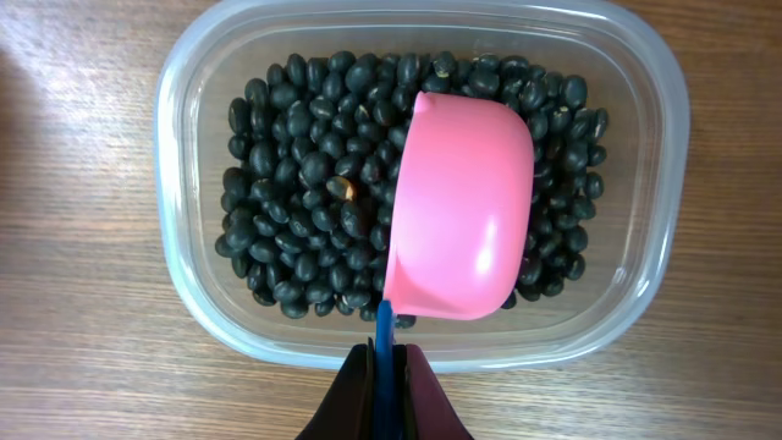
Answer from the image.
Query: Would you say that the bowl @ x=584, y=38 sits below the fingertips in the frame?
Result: nope
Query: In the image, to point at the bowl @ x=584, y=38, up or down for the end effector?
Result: up
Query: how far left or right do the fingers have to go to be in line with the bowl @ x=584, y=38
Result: right: 6.0 cm
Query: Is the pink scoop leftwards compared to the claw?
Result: nope
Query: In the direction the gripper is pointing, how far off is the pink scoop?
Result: 3.3 cm
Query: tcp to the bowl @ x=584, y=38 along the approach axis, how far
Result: 6.1 cm
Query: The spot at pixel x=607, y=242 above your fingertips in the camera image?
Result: yep
